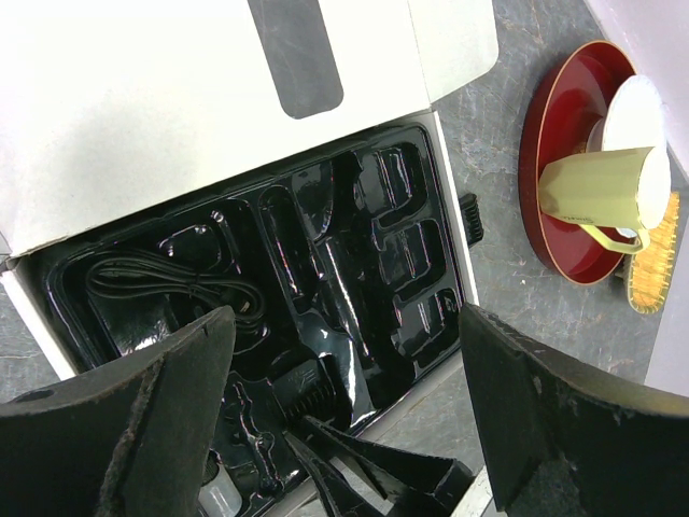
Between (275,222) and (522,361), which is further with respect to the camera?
(275,222)

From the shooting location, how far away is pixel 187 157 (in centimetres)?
20.7

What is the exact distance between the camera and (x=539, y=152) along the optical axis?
48.3 cm

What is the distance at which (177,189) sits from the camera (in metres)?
0.206

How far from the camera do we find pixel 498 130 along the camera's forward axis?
0.444 m

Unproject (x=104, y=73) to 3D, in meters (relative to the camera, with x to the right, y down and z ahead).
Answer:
(-0.107, -0.081, 0.182)

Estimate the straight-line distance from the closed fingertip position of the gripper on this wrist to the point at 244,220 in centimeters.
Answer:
12.5

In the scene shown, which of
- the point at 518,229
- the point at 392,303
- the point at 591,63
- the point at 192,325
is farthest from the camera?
the point at 591,63

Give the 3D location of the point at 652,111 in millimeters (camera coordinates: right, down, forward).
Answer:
(410, -201, 564)

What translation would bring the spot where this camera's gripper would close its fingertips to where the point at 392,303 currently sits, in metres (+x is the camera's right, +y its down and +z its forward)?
(0.033, 0.014, 0.168)

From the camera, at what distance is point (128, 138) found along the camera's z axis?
19.1cm

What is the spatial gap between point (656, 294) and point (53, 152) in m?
0.825

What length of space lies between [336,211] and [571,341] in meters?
0.462

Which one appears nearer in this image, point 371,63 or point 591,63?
point 371,63

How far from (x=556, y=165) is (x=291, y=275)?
0.358 metres

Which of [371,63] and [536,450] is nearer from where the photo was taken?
[536,450]

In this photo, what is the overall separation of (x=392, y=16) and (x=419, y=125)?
0.071m

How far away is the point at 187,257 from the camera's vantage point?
0.858ft

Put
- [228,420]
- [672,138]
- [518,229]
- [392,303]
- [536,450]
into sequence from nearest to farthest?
[536,450] < [228,420] < [392,303] < [518,229] < [672,138]

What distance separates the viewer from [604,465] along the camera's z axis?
0.209 feet

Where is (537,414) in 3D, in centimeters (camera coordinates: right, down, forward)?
(3.8, 3.2, 8.6)

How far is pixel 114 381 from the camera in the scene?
80mm

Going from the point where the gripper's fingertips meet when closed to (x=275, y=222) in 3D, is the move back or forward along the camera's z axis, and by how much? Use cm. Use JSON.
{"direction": "forward", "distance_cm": 10.7}

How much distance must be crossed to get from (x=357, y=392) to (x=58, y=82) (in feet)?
0.815

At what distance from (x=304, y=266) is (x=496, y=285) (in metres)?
0.282

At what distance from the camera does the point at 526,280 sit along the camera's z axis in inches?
20.07

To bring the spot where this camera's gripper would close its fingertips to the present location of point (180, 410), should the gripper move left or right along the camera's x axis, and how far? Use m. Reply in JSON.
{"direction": "left", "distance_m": 0.039}
